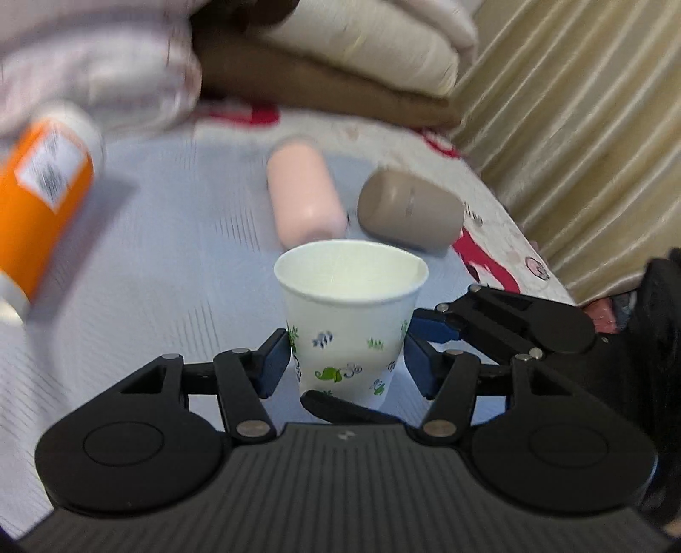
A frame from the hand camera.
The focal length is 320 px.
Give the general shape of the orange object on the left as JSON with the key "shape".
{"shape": "cylindrical"}
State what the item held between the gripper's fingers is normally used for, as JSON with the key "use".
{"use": "holding drinks"}
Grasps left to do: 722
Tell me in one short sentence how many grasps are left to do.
There are 722 grasps left to do.
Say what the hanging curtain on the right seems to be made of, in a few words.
shiny woven fabric
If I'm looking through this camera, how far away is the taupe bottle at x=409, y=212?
31.5 cm.
